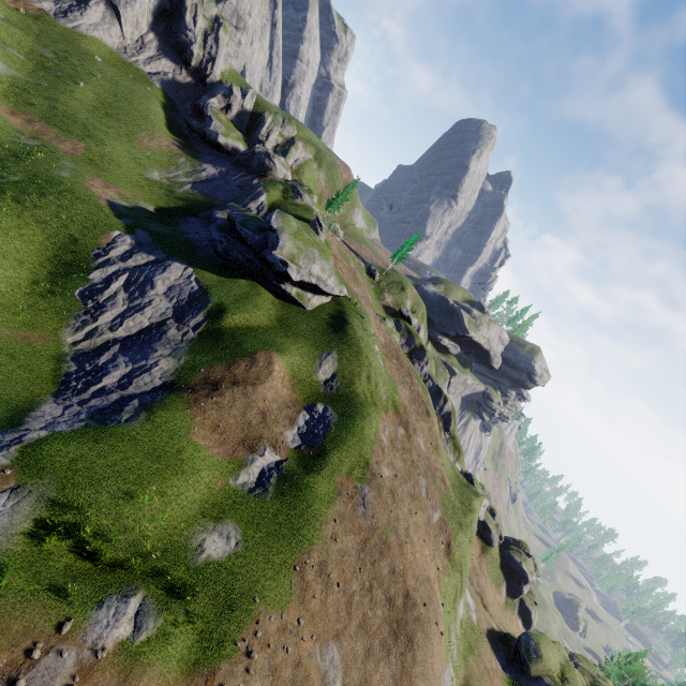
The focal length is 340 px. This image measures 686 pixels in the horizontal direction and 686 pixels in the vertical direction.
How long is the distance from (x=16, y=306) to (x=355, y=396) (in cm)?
2769

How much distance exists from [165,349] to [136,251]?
482 inches

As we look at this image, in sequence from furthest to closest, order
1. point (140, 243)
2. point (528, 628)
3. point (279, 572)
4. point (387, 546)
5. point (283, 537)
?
point (528, 628)
point (140, 243)
point (387, 546)
point (283, 537)
point (279, 572)

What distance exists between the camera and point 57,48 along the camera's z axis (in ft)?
150

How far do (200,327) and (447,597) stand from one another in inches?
1148

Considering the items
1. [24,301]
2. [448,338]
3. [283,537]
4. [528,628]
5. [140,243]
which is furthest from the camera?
[448,338]

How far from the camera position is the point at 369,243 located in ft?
258

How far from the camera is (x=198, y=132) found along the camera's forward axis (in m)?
55.4

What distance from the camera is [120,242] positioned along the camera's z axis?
108ft

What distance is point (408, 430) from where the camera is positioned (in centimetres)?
3553

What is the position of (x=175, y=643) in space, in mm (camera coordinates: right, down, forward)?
(-6446, 11553, 13180)

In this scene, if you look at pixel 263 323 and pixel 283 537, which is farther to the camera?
pixel 263 323

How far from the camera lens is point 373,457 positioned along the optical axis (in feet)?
93.0

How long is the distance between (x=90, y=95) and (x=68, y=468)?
52293 mm

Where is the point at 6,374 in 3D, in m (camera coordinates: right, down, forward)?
(-20.50, 1.93, 20.92)

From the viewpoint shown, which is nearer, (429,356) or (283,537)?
(283,537)

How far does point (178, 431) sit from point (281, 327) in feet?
50.1

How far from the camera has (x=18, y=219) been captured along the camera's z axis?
95.5 ft

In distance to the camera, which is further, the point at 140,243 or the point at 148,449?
the point at 140,243

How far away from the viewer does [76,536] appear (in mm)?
14734

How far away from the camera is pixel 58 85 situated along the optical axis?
42594mm

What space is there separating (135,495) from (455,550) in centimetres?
2441

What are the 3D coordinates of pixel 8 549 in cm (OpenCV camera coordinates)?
(-1265, 779, 1295)
